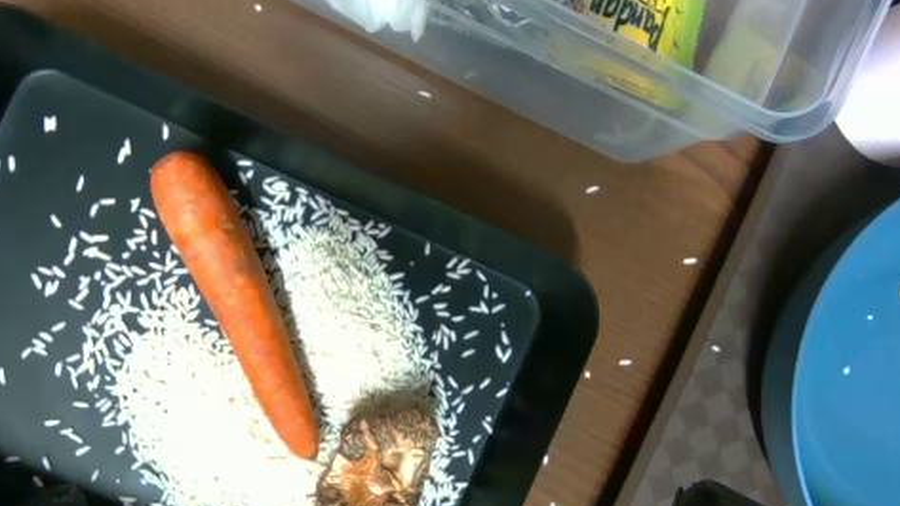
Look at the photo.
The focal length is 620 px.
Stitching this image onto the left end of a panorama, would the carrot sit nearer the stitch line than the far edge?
No.
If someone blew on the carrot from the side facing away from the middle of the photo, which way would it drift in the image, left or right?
Right.
